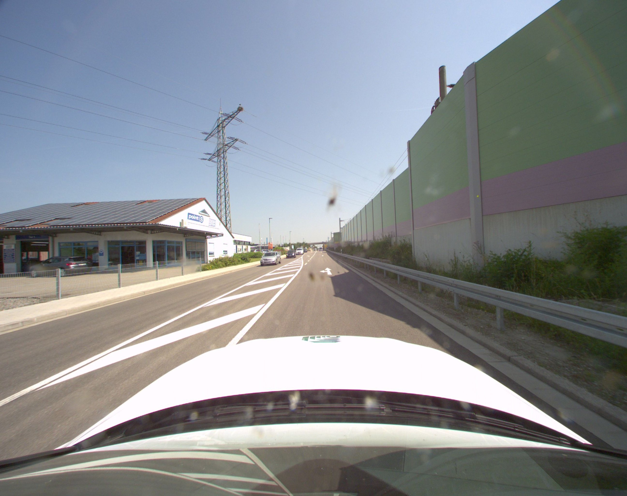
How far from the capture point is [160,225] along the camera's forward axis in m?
19.2

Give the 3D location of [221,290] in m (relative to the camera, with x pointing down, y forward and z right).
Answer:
(1.74, 9.55, -3.92)

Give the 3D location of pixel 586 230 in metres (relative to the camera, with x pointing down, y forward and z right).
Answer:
(-0.30, 4.39, 5.03)

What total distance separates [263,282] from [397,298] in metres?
6.34

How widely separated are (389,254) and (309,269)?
578 cm

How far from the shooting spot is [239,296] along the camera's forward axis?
798 centimetres

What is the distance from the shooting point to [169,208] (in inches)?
1043

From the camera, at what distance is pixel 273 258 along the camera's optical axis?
82.9ft

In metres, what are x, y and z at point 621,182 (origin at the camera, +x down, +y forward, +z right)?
(-1.23, 4.59, 5.93)

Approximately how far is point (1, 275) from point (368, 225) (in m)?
27.4

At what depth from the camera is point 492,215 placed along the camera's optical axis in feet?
22.0

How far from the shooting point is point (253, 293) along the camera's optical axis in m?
8.36

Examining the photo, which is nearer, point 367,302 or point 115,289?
point 367,302

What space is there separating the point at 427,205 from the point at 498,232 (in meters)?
4.04

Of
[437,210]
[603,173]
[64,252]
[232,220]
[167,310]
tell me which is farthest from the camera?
[232,220]

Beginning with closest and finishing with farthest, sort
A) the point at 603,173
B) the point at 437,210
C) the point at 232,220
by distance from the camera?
the point at 603,173 → the point at 437,210 → the point at 232,220

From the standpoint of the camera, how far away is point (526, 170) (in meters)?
5.94

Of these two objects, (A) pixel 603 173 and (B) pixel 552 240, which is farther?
(B) pixel 552 240

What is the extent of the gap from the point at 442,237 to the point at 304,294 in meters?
5.79

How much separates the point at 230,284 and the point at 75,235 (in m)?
20.4

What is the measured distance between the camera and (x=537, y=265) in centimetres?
466

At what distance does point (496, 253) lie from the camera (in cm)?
661

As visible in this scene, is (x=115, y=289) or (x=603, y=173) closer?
(x=603, y=173)
